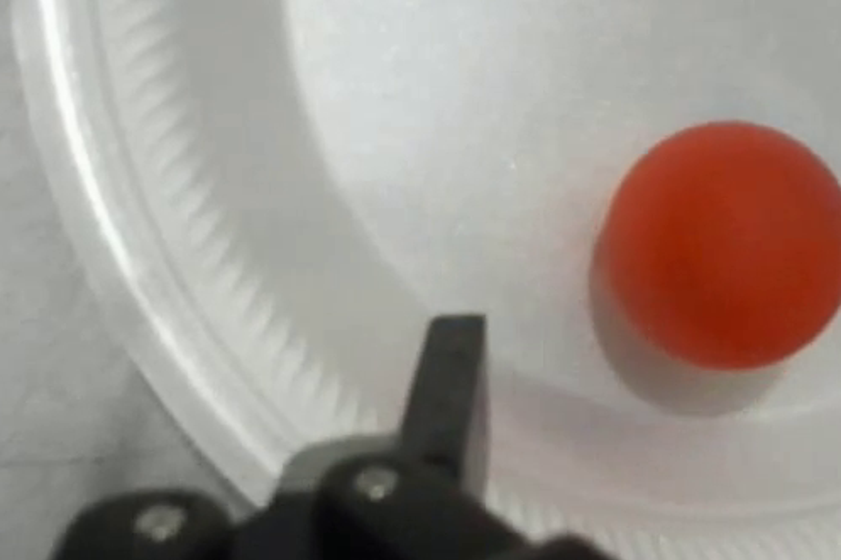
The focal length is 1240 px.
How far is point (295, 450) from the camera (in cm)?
18.4
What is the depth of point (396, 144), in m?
0.21
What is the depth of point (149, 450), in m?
0.20
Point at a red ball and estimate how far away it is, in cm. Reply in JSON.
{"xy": [728, 247], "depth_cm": 18.5}
